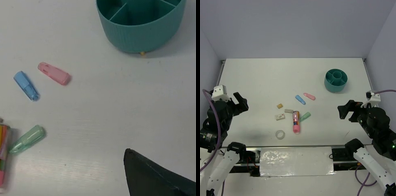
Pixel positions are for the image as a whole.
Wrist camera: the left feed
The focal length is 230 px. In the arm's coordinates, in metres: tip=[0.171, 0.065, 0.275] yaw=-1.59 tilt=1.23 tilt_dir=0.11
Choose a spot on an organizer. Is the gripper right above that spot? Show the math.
Organizer: at (142, 17)
Spot straight below the gripper: (119, 184)
Offset right in the picture ≈ 0.071 m
Offset up in the picture ≈ 0.276 m
Picture right, in the arm's axes = (cos(yaw), sin(yaw)) = (cos(-1.59), sin(-1.59)) = (-0.019, -1.000)
Picture up, in the arm's axes = (-sin(yaw), cos(yaw)) = (1.000, -0.019)
Move = offset right × picture right + offset up × picture up = 0.071 × (-0.019, -1.000) + 0.276 × (1.000, -0.019) = (0.275, -0.076) m
New position = tip + move = (0.171, 0.065) + (0.275, -0.076) = (0.446, -0.011) m
Distance to move = √(0.275² + (-0.076)²) = 0.285 m
Lined up (within 0.02 m)? 0.285 ≥ 0.02, so no
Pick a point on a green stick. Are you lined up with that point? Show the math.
Green stick: at (26, 139)
Spot straight below the gripper: (119, 184)
Offset right in the picture ≈ -0.175 m
Offset up in the picture ≈ 0.092 m
Picture right, in the arm's axes = (cos(yaw), sin(yaw)) = (cos(-1.59), sin(-1.59)) = (-0.019, -1.000)
Picture up, in the arm's axes = (-sin(yaw), cos(yaw)) = (1.000, -0.019)
Move = offset right × picture right + offset up × picture up = -0.175 × (-0.019, -1.000) + 0.092 × (1.000, -0.019) = (0.095, 0.173) m
New position = tip + move = (0.171, 0.065) + (0.095, 0.173) = (0.266, 0.238) m
Distance to move = √(0.095² + 0.173²) = 0.197 m
Lined up (within 0.02 m)? 0.197 ≥ 0.02, so no
